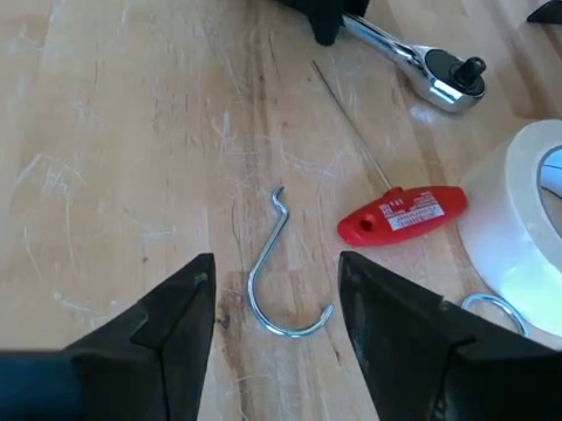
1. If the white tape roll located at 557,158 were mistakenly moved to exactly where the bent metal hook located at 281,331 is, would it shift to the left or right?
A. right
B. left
B
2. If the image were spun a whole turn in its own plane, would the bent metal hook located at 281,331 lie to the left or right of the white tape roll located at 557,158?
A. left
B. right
A
